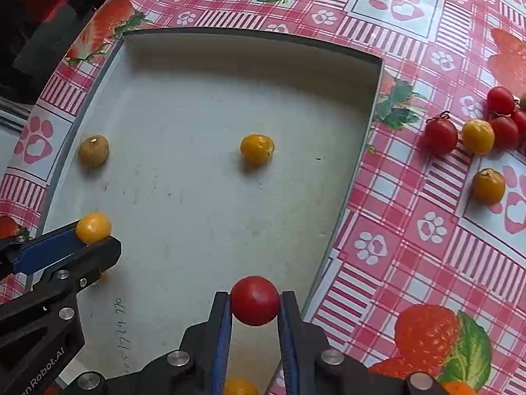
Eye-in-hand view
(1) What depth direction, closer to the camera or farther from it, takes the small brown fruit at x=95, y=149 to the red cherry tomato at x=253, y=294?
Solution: Closer
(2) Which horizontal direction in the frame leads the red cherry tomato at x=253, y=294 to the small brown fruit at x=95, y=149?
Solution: Left
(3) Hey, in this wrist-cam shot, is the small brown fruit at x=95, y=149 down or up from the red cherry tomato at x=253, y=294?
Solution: Up
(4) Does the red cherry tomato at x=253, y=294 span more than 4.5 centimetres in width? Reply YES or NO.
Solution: NO
